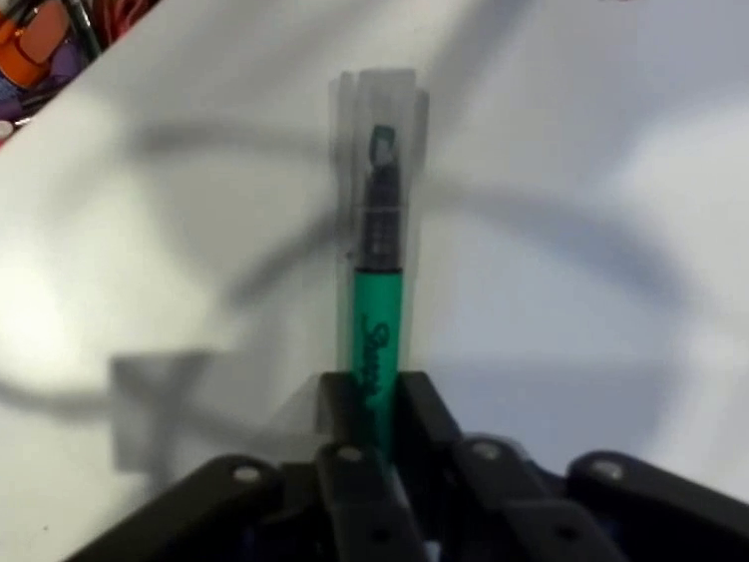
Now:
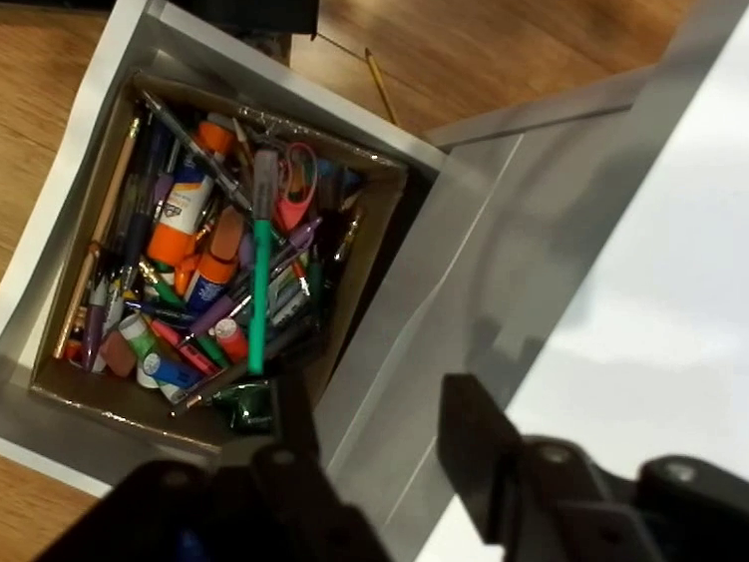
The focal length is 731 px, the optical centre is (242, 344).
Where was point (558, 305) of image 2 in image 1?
out of view
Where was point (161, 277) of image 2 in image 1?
out of view
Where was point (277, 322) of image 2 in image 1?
hidden
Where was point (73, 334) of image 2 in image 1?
out of view
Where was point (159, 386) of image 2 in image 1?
out of view
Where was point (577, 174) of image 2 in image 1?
out of view
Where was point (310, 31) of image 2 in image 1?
out of view
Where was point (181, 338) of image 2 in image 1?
out of view
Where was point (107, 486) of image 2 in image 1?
out of view
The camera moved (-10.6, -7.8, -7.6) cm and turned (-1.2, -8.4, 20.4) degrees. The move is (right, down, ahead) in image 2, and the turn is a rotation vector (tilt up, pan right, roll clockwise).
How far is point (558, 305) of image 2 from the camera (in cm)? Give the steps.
In image 1: out of view, so can't triangulate
Estimated depth ≈ 22.7 cm
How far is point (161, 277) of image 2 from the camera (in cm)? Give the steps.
In image 1: out of view, so can't triangulate
Estimated depth ≈ 54.6 cm
